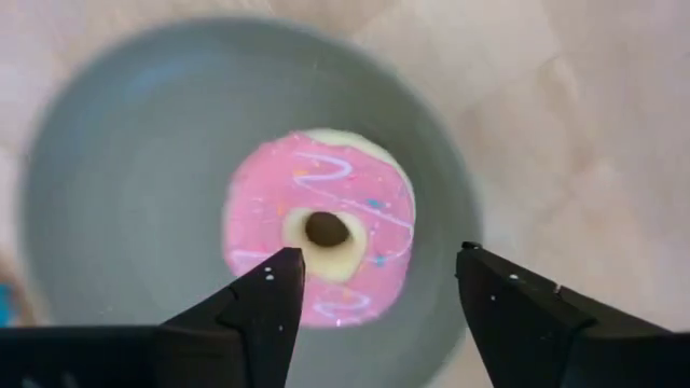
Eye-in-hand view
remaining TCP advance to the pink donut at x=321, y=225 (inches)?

1.3 inches

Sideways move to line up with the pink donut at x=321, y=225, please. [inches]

Left 0.8 inches

